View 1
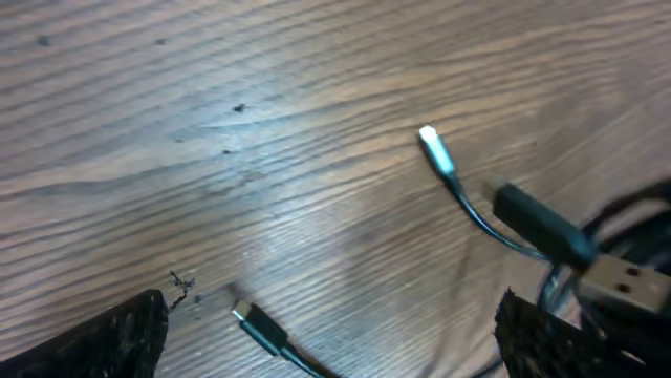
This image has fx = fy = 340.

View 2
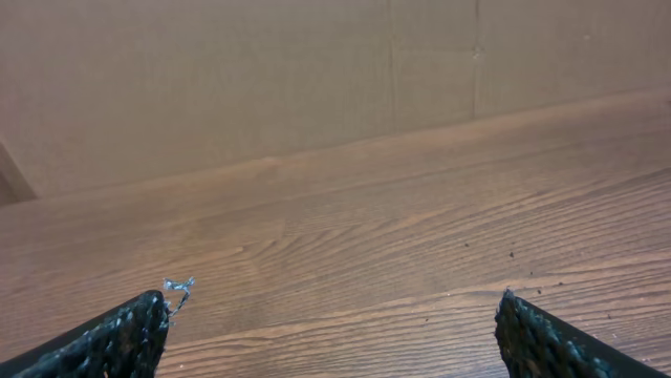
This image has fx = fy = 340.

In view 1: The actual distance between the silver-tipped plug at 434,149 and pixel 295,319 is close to 12.3 cm.
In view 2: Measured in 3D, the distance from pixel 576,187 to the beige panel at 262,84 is 46.5 cm.
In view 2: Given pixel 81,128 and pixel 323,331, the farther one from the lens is pixel 81,128.
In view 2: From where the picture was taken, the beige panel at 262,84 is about 55.6 cm away.
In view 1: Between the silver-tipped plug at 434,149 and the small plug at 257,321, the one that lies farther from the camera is the silver-tipped plug.
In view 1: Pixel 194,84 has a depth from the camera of 16.1 cm.
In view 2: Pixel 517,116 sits 60.5 cm from the camera.
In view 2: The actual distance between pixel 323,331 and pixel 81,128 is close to 54.5 cm.
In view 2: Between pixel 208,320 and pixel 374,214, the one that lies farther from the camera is pixel 374,214.
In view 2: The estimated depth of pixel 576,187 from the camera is 39.8 cm.
